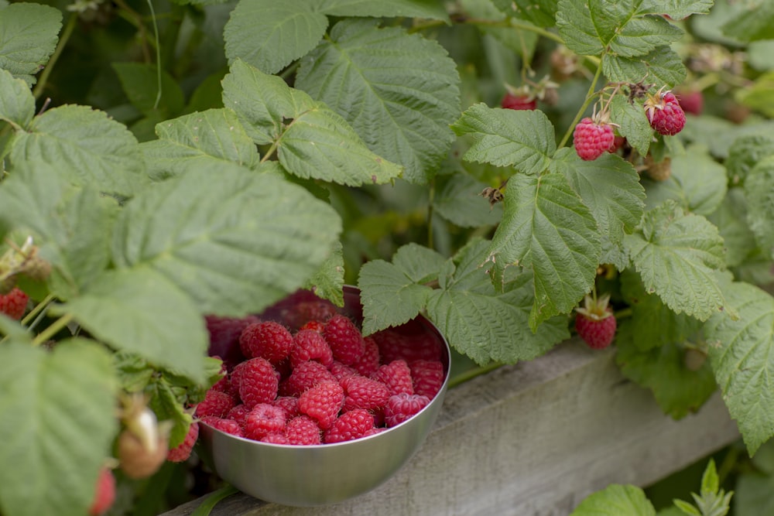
Taking depth into account, what's the distance between the stainless steel bowl at (x=321, y=460) and point (x=512, y=236)?
0.14 m.
How far does the red raspberry at (x=596, y=322) lie from the point of view of this shot?
0.64 m.
If I'm looking through this camera, how far away is the pile of raspberries?
0.55 m.
Checking: how far is the plant stem at (x=583, y=107) from my camera right now?
0.55 m.
What's the distance to the stainless steel bowl from the camera position?
0.52 m.
Could you check which is nearer to the camera, point (x=749, y=267) or the raspberry plant leaf at (x=227, y=237)?
The raspberry plant leaf at (x=227, y=237).
